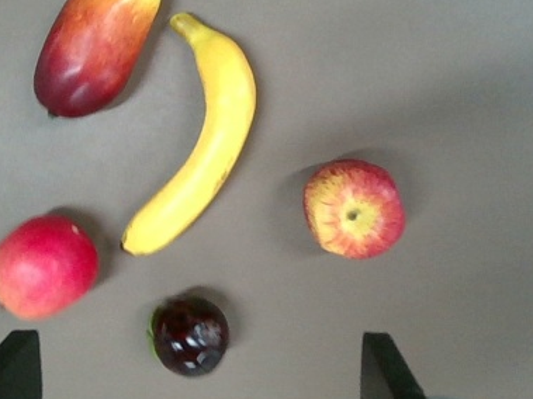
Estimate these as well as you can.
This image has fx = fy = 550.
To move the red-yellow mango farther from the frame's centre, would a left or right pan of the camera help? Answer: right
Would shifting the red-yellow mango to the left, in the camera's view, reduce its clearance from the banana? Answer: no
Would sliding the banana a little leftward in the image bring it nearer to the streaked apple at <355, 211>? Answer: no
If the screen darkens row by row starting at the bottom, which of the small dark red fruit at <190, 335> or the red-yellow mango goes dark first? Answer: the small dark red fruit
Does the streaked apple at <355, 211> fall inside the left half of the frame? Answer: no
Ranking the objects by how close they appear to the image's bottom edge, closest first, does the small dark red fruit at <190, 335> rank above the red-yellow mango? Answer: yes
